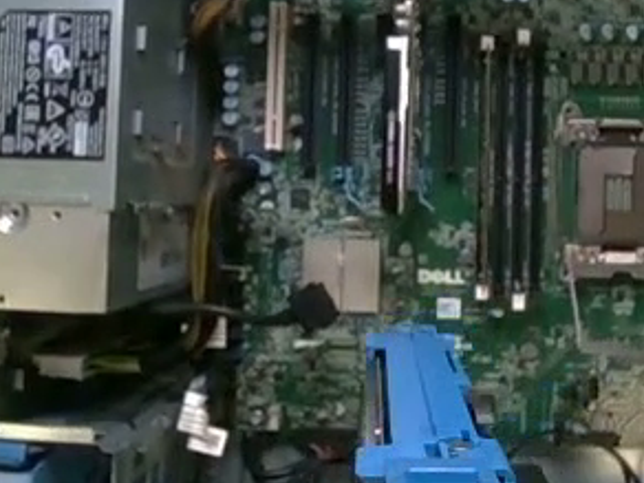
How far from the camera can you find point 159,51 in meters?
0.420

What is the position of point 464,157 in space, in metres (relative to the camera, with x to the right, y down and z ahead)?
(0.083, -0.049, 0.498)

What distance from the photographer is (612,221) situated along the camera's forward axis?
1.603ft

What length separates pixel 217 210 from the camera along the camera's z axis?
1.424 ft

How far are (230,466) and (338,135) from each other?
207mm

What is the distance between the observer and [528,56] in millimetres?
487

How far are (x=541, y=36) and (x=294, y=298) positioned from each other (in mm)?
200

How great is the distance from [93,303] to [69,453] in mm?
94

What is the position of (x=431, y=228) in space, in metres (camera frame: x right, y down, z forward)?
(0.064, -0.008, 0.504)

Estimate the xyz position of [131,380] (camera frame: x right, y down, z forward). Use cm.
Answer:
(-10.3, 7.5, 48.4)

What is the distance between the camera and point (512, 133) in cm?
49.1

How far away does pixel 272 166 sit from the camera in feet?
1.683

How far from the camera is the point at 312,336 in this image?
0.514 metres

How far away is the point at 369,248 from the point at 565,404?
14.3cm

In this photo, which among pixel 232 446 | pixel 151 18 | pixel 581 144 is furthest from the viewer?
pixel 232 446

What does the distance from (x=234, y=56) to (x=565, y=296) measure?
9.37 inches

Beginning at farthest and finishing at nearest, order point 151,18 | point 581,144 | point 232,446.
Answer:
point 232,446, point 581,144, point 151,18

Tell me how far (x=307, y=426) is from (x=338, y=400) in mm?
24

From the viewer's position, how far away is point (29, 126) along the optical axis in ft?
1.229

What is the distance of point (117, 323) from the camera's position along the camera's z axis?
0.510 m

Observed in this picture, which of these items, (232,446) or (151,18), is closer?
(151,18)
